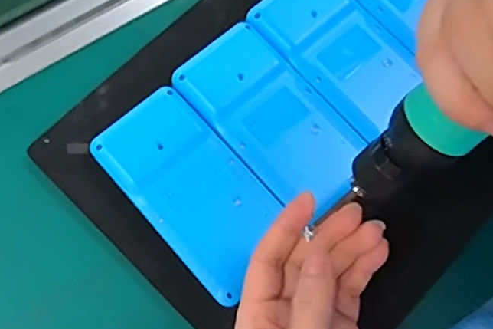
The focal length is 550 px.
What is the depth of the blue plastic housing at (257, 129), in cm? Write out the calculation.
Endpoints: (207, 46), (345, 194)
Real size ≈ 13.5 cm
Size in the image = sqrt((345 - 207)^2 + (194 - 46)^2) = 202 px
Depth = focal length * real size / size in the image = 550 * 13.5 / 202 = 36.8 cm
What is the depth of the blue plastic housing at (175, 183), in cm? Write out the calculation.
Endpoints: (95, 137), (239, 300)
Real size ≈ 13.9 cm
Size in the image = sqrt((239 - 95)^2 + (300 - 137)^2) = 217 px
Depth = focal length * real size / size in the image = 550 * 13.9 / 217 = 35.2 cm
